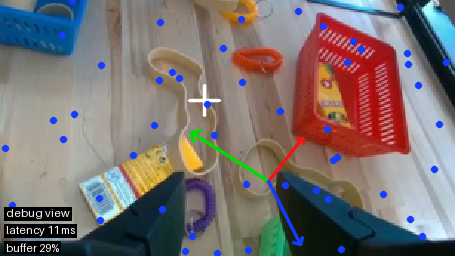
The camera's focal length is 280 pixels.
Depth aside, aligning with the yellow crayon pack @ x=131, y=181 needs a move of 7 cm to the left and 6 cm down.
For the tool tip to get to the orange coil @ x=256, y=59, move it 5 cm to the right, 2 cm up and 26 cm forward.
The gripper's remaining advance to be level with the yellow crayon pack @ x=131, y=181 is 10 cm.
